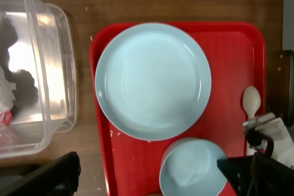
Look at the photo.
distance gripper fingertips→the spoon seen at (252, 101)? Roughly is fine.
290 millimeters
